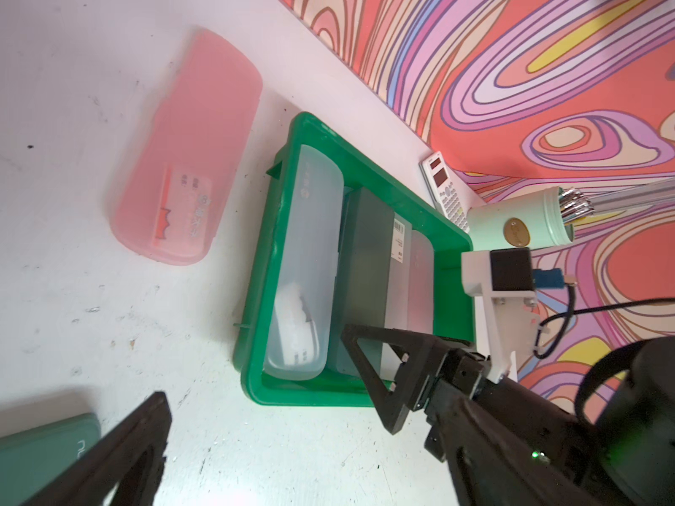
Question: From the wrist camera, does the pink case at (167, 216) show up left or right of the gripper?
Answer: left

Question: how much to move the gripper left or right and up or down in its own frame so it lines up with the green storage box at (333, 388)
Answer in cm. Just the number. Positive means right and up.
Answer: [+2.5, -12.9]

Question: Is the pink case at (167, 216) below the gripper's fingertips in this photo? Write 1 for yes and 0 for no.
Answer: 0

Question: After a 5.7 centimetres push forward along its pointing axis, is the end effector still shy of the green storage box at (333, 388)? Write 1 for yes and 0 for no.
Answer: 1

